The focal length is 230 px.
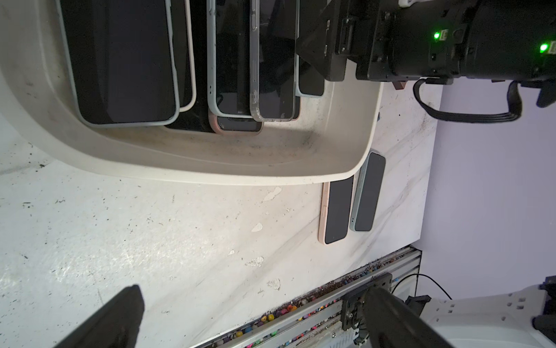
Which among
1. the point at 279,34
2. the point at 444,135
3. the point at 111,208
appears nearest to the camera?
the point at 111,208

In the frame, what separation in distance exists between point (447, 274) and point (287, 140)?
0.689 metres

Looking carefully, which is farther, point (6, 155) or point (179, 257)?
point (179, 257)

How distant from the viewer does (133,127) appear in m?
0.195

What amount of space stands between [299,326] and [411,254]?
1.559 feet

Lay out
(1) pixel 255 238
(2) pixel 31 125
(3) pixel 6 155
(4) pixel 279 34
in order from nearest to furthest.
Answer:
1. (2) pixel 31 125
2. (3) pixel 6 155
3. (4) pixel 279 34
4. (1) pixel 255 238

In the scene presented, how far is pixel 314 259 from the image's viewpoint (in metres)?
0.407

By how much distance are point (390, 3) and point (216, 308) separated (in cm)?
35.1

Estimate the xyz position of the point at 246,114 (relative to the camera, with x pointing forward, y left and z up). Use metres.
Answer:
(0.242, 0.034, 0.059)

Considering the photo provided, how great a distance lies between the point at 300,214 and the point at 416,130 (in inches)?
17.01

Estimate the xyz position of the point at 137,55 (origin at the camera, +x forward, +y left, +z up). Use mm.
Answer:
(170, 110, 87)

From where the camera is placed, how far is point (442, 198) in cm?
72.2

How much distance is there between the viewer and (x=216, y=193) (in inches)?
10.50

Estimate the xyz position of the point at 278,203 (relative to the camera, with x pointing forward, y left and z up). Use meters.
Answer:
(0.334, 0.001, -0.038)

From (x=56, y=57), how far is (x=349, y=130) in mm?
320

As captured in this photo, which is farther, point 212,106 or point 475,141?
point 475,141

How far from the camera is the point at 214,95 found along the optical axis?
212 mm

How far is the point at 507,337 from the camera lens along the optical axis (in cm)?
30.0

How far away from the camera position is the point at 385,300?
92mm

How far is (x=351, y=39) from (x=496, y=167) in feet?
2.105

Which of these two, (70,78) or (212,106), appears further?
(212,106)

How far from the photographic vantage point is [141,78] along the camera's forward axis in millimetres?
174

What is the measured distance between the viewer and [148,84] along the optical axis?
0.177 m
